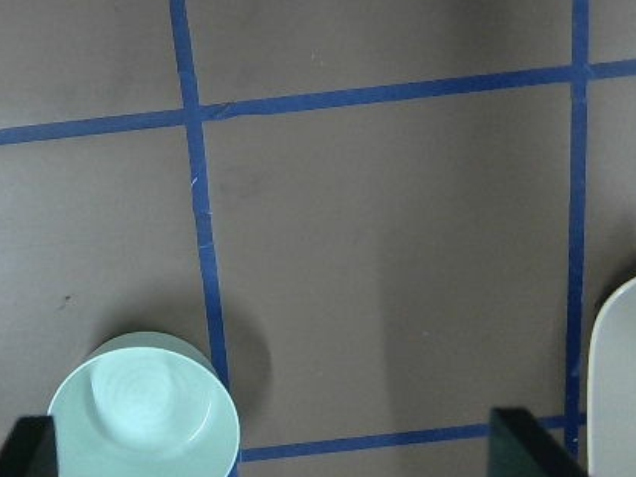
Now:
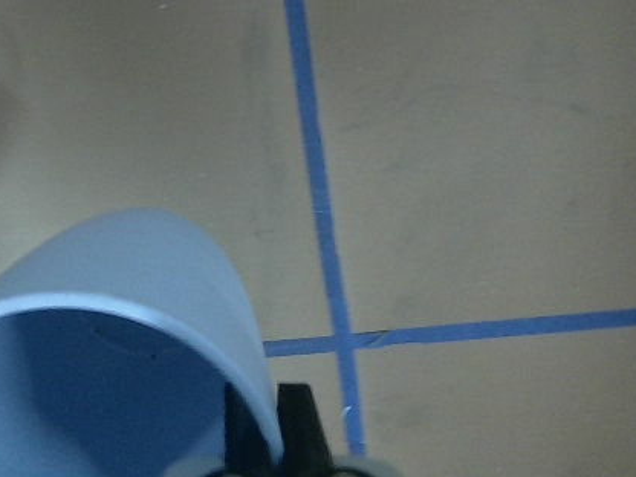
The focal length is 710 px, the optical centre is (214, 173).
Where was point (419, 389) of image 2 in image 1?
[259, 159]
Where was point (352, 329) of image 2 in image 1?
[200, 102]
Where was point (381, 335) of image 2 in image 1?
[225, 107]
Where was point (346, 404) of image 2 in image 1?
[193, 176]
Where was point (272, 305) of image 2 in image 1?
[128, 77]
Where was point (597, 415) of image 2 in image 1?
[408, 181]
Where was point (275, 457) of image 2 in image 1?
on the gripper
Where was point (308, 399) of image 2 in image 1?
on the gripper
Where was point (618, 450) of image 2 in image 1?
[425, 214]
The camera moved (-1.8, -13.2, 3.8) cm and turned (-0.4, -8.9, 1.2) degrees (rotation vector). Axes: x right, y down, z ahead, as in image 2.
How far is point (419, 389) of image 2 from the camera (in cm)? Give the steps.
In image 1: (259, 159)
Lens distortion: small
Without the rotation = (259, 159) rotated by (0.4, 8.9, -1.2) degrees = (371, 152)
Disparity in y = 152 - 389 = -237 px
Pixels from centre = 152 - 173 = -21 px
Depth = (focal length * move down - pixels from centre * move ahead) / disparity = (710 * (-13.2) - (-21) * 3.8) / (-237) = (-9372 - (-79.8)) / (-237) = -9292.2 / (-237) = 39.2 cm
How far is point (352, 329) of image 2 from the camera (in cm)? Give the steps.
In image 1: (200, 102)
Lens distortion: small
Without the rotation = (200, 102) rotated by (0.4, 8.9, -1.2) degrees = (309, 95)
Disparity in y = 95 - 329 = -234 px
Pixels from centre = 95 - 173 = -78 px
Depth = (focal length * move down - pixels from centre * move ahead) / disparity = (710 * (-13.2) - (-78) * 3.8) / (-234) = (-9372 - (-296.4)) / (-234) = -9075.6 / (-234) = 38.8 cm
